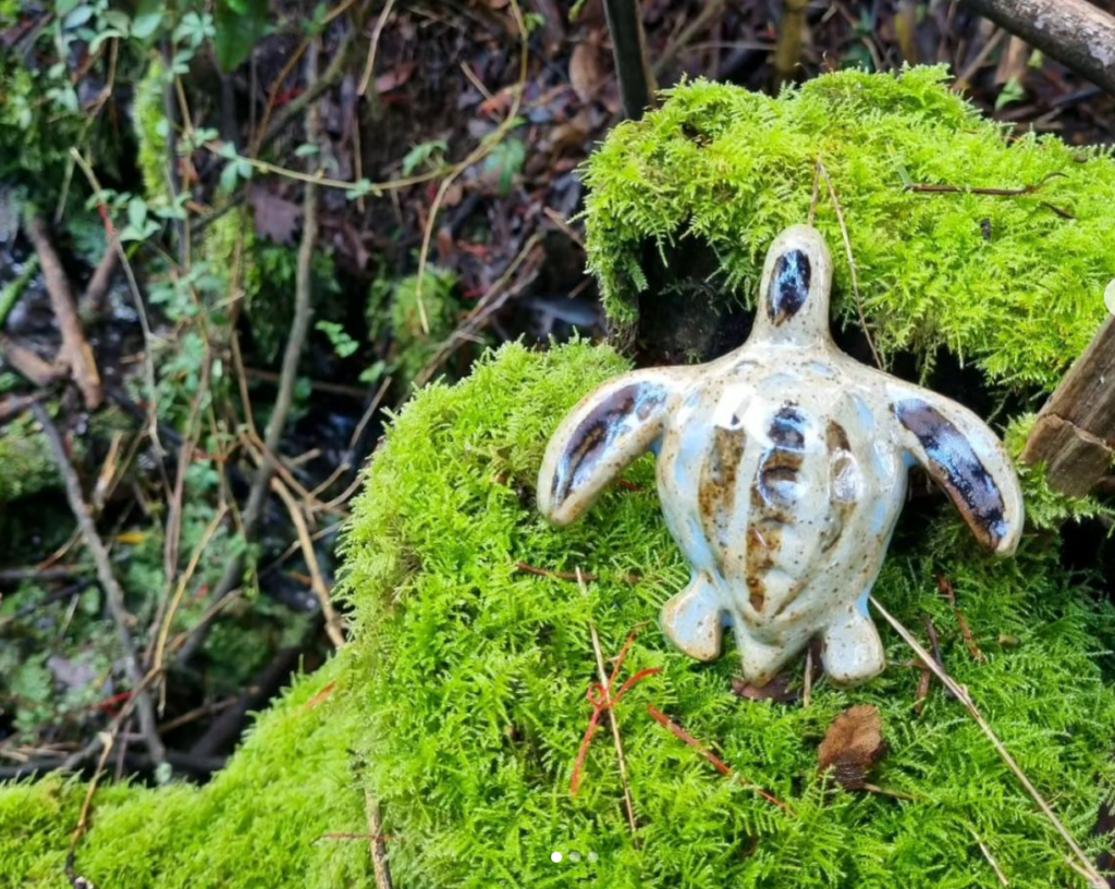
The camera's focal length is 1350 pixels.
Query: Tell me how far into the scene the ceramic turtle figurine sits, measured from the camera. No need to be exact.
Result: Roughly 25 centimeters
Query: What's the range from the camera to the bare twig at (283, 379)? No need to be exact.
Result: Roughly 47 centimeters
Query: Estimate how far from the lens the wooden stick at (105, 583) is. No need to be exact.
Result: Roughly 45 centimeters
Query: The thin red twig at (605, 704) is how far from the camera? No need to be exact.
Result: Roughly 26 centimeters
